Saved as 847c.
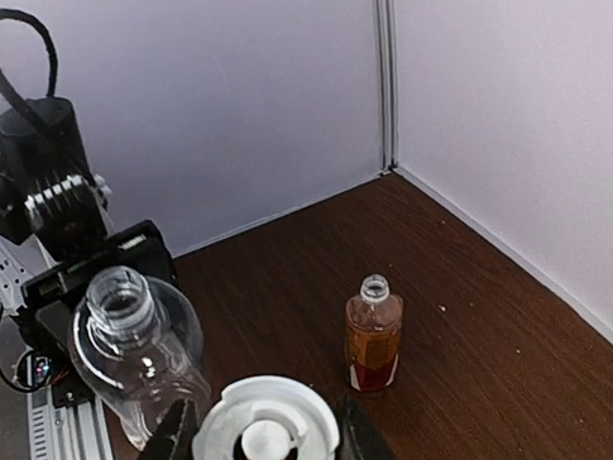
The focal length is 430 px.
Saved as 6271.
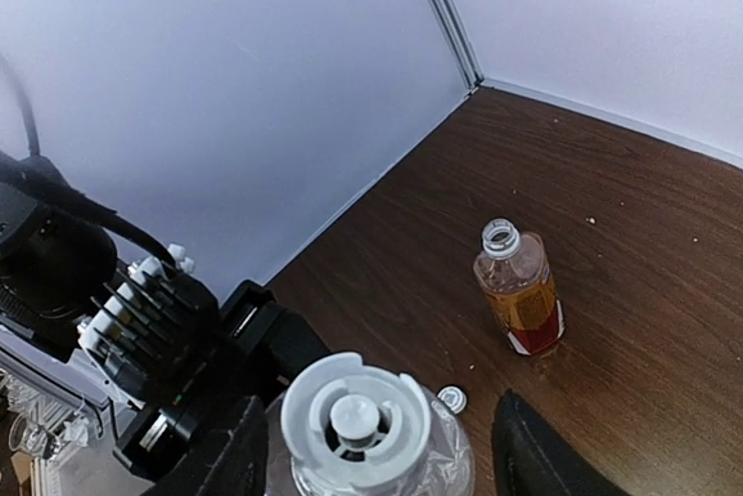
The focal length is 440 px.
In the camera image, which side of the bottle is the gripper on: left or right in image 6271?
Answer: left
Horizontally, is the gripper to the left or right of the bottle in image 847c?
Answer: right
